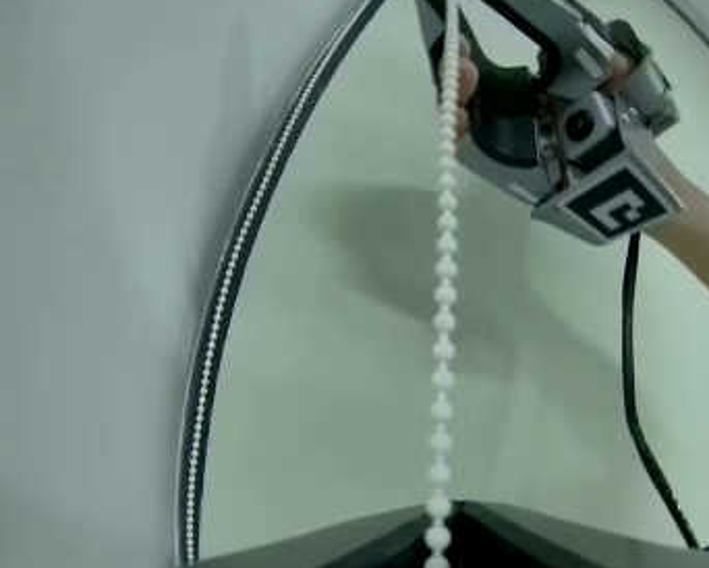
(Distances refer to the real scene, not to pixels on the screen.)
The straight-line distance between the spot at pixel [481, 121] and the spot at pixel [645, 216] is 10.9 centimeters.
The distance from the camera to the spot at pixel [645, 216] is 12.7 centimeters.
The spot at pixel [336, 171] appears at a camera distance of 30.5 centimeters.
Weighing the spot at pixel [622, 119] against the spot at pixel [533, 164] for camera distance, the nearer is the spot at pixel [622, 119].
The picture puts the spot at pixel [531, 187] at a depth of 16.2 centimeters.
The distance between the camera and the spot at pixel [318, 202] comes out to 29.5 centimeters.
